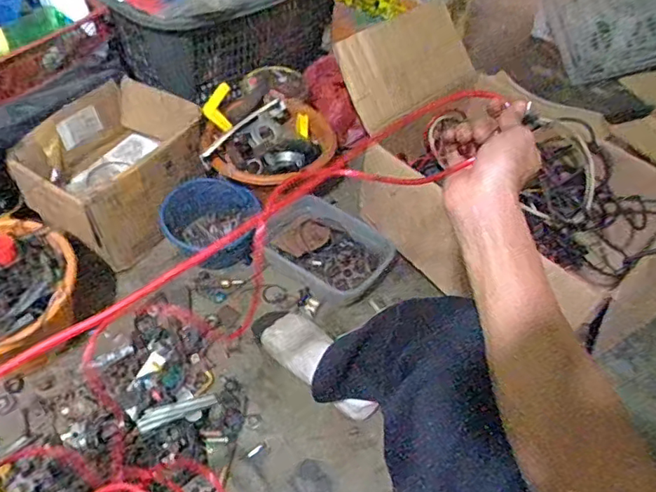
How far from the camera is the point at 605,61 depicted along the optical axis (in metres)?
1.51

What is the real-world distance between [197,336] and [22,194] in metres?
0.39

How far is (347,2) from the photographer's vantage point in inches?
46.88

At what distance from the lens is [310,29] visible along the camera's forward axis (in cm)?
127.9

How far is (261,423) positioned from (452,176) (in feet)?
1.84

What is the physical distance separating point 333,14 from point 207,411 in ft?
3.02

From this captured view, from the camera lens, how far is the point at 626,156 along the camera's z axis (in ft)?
3.26

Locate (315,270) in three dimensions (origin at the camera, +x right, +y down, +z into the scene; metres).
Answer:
(-0.025, 0.048, 1.028)

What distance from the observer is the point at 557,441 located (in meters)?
0.39

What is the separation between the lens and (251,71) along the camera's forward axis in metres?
1.20

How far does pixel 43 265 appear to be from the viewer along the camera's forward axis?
0.82m

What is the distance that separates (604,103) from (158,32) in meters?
1.23

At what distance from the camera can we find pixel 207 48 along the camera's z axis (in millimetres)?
1090

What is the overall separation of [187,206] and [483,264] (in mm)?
747

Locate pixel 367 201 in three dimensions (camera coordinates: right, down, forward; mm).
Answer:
(78, -87, 1038)

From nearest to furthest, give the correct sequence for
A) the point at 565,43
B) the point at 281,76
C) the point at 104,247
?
the point at 104,247, the point at 281,76, the point at 565,43

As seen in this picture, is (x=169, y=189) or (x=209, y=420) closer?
(x=209, y=420)

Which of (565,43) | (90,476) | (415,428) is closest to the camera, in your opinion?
(415,428)

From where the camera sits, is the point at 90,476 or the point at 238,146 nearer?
the point at 90,476

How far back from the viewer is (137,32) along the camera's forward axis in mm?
1066

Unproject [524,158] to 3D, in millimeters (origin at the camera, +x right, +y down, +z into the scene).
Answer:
(164, -73, 442)

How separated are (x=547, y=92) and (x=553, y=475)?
5.756ft

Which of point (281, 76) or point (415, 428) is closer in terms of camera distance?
point (415, 428)
